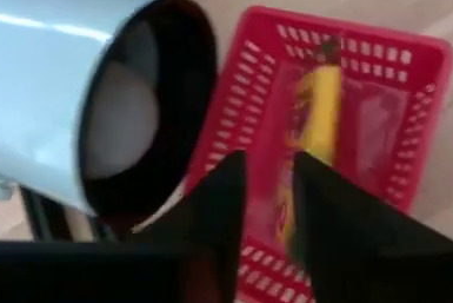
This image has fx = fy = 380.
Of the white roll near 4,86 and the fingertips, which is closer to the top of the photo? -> the white roll near 4,86
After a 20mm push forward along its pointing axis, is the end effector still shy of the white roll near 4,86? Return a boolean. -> true
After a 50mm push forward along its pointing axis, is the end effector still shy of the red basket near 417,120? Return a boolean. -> true
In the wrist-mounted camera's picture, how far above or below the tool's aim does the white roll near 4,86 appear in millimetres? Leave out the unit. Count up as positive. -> +12
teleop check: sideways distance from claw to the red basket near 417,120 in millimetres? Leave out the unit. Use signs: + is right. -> +86
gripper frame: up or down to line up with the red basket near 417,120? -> down
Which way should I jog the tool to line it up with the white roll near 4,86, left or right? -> left
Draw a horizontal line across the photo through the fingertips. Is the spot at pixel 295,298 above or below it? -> below
